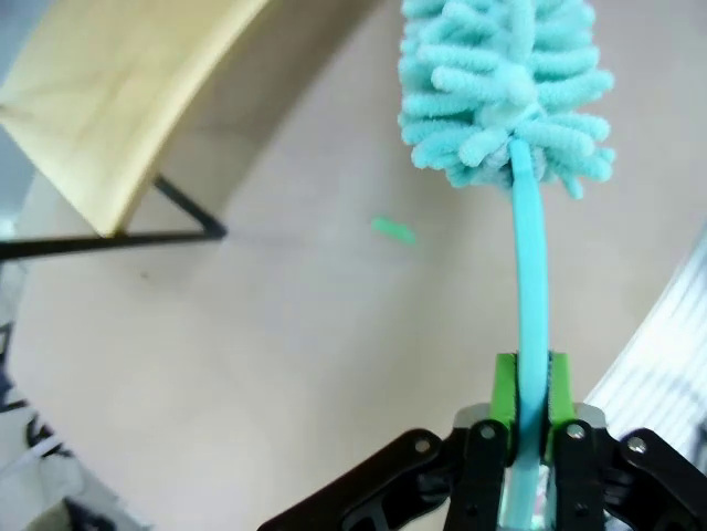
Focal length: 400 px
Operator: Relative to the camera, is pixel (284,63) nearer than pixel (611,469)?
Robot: No.
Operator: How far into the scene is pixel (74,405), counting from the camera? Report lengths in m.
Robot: 0.316 m.
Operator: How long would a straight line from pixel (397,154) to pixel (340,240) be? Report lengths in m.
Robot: 0.088 m.
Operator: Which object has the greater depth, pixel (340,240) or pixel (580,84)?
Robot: Pixel (340,240).
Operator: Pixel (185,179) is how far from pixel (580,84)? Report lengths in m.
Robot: 0.304 m.
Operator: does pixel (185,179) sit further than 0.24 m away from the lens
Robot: Yes.
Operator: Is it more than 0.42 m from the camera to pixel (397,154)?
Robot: No.
